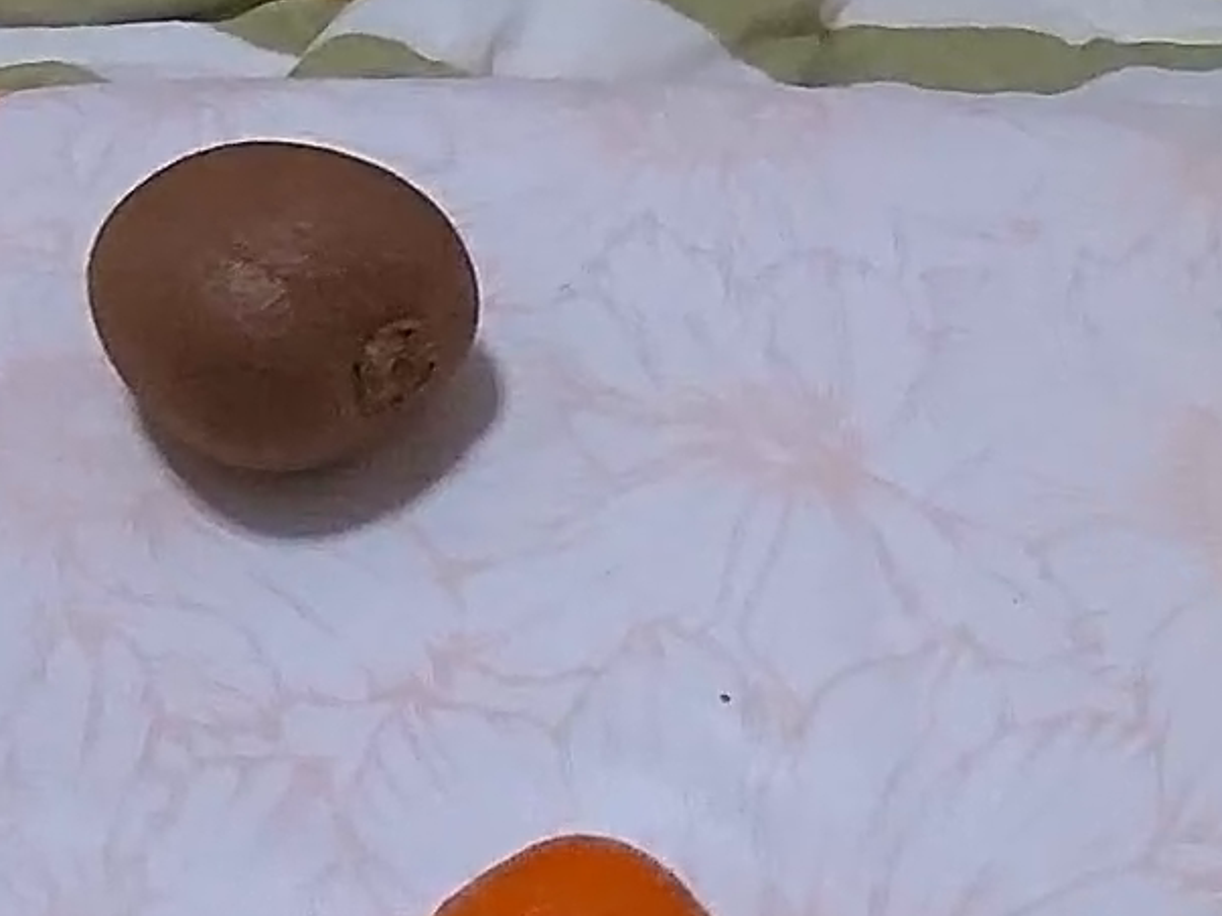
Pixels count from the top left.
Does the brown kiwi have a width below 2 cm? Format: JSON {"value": false}
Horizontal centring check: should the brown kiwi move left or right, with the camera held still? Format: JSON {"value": "right"}
